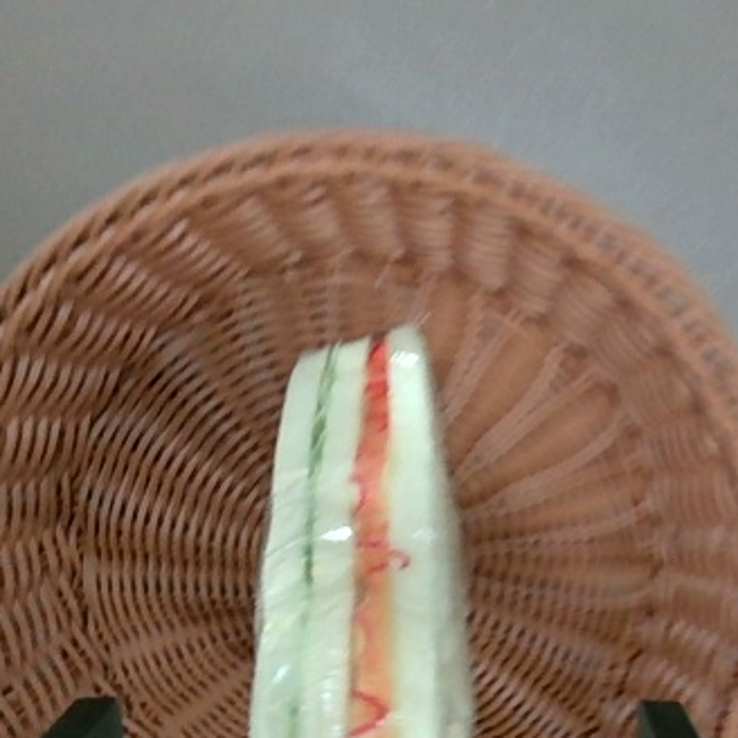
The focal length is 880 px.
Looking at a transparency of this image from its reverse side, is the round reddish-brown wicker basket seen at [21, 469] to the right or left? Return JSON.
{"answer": "right"}
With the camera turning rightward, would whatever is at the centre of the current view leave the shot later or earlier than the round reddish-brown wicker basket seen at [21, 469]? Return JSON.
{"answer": "later"}
